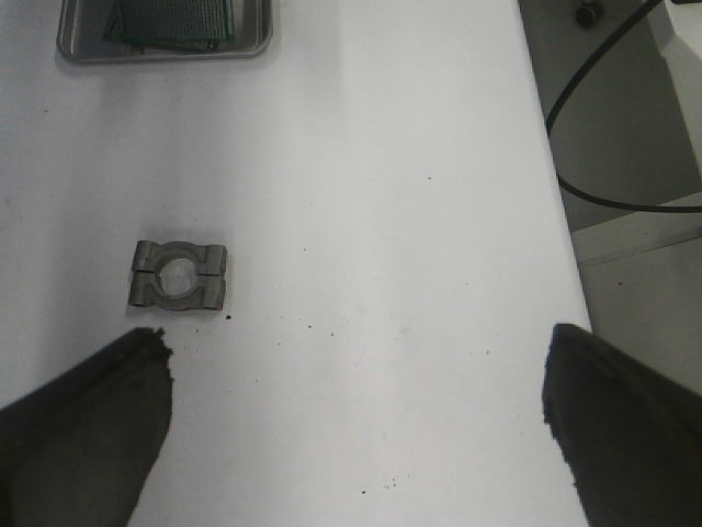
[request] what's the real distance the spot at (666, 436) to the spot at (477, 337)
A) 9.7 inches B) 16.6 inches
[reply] A
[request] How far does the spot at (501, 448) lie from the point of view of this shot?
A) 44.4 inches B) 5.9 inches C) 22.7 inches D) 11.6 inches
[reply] D
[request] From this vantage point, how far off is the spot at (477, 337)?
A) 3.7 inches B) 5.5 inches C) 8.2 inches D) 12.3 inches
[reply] D
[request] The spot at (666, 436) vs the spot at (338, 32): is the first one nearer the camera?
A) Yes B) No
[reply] A
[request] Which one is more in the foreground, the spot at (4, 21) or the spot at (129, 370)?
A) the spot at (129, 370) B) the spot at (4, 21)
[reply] A
